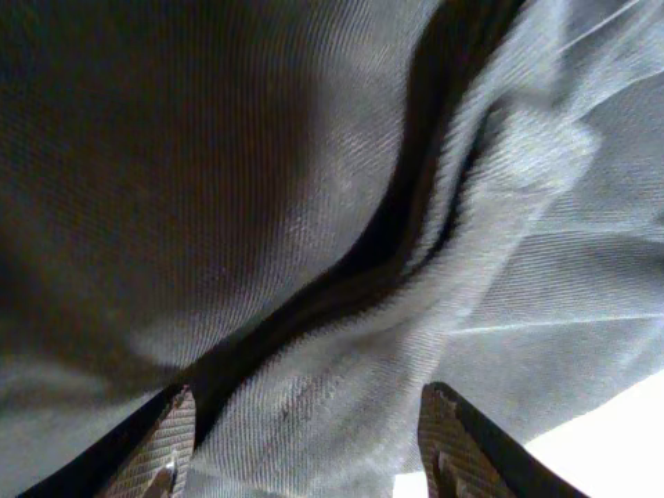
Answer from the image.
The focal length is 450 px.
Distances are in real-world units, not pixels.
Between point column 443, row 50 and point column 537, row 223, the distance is 4.8 centimeters.
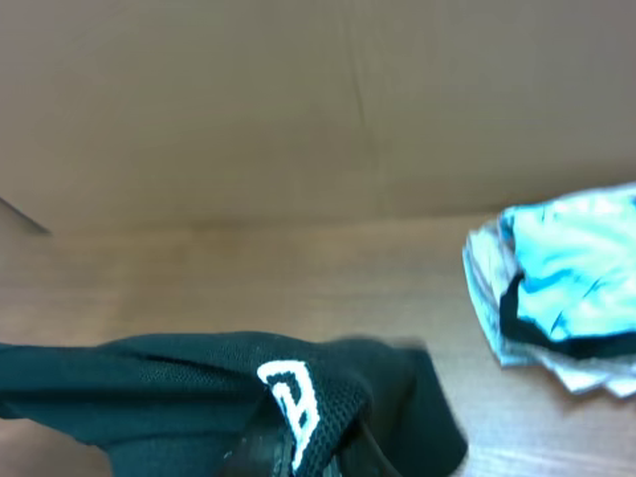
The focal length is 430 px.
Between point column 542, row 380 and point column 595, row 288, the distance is 16.5 centimeters.
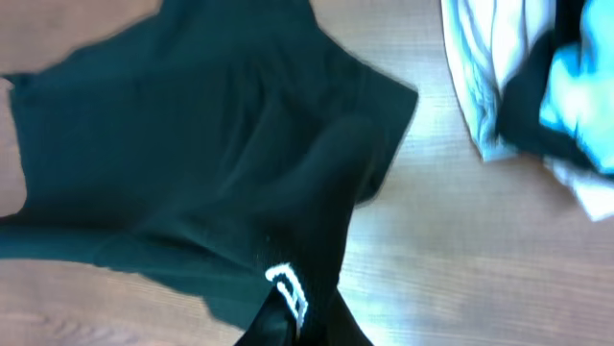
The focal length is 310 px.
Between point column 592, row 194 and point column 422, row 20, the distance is 21.8 centimeters.
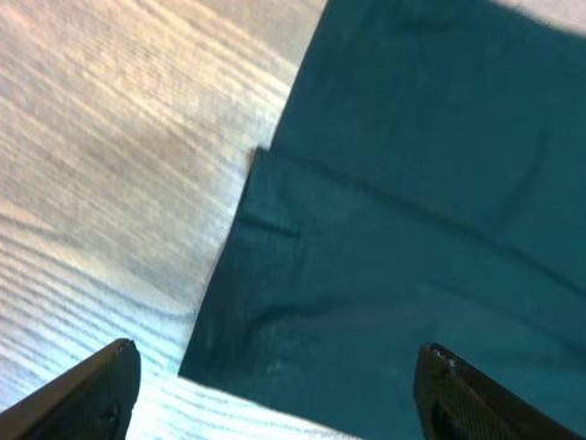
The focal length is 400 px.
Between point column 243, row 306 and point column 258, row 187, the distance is 7.4 centimeters.
